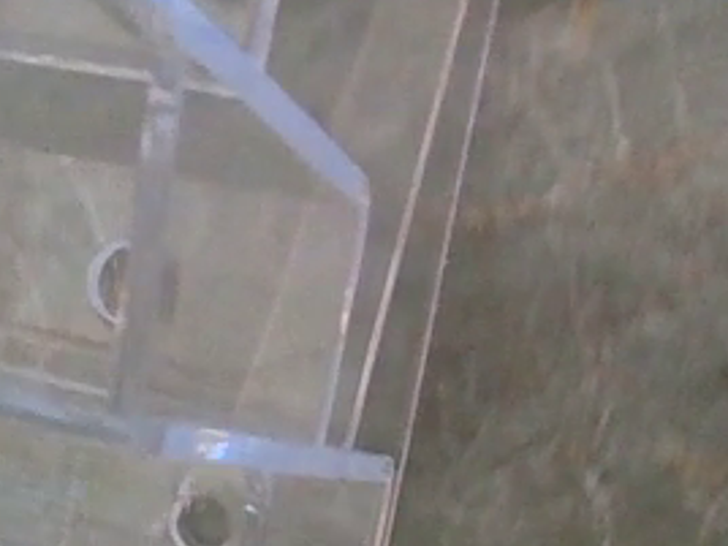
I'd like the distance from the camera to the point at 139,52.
4.5 in.
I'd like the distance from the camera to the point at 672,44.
3.8 in.
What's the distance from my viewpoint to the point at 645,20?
3.9 in.
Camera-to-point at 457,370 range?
4.1 in.
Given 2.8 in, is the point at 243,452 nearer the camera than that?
Nope.
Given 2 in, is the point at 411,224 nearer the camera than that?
Nope.
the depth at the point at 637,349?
3.8 in.
